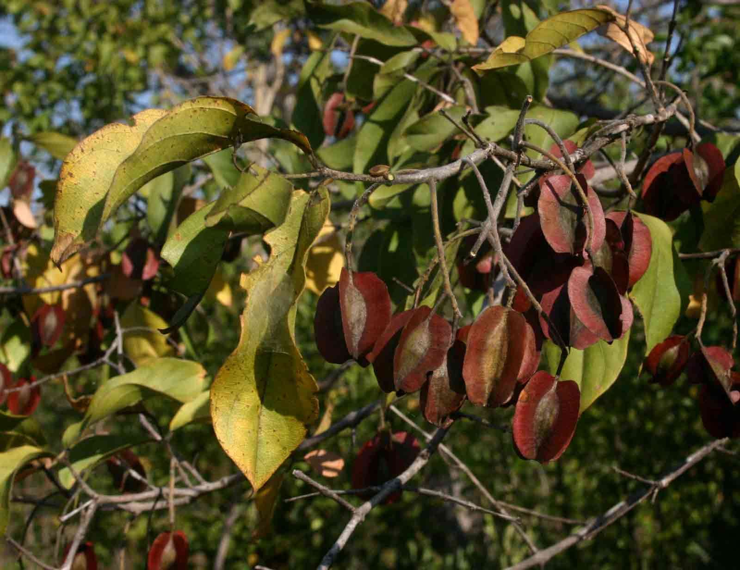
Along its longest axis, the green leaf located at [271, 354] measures 101 mm.
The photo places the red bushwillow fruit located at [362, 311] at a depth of 420 mm.
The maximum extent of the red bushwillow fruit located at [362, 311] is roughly 32 mm.
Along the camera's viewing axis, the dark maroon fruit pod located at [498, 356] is 395 mm out.
